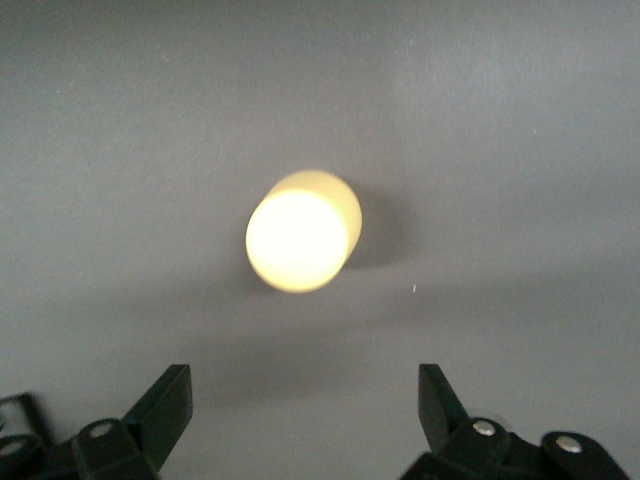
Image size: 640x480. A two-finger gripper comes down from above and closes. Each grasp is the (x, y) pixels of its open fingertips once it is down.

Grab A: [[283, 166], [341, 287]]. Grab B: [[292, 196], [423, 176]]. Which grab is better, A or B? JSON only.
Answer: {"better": "A", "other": "finger_hits_object"}

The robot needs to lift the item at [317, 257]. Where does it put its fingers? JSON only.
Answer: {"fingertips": [[241, 205], [362, 252]]}

